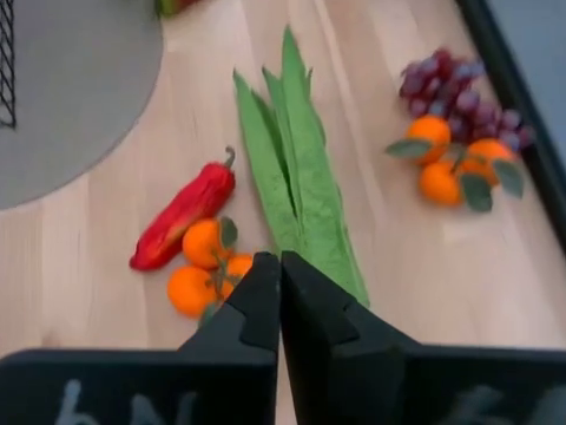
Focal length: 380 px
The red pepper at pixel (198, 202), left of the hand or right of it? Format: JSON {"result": "left"}
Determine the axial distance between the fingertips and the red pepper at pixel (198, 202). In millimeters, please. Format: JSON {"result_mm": 219}
